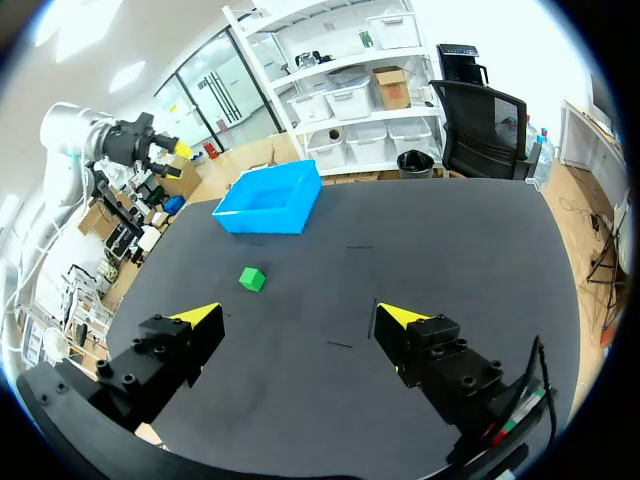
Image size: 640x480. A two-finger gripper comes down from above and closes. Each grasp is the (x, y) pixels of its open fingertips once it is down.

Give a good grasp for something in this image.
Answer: [[247, 294], [260, 269]]

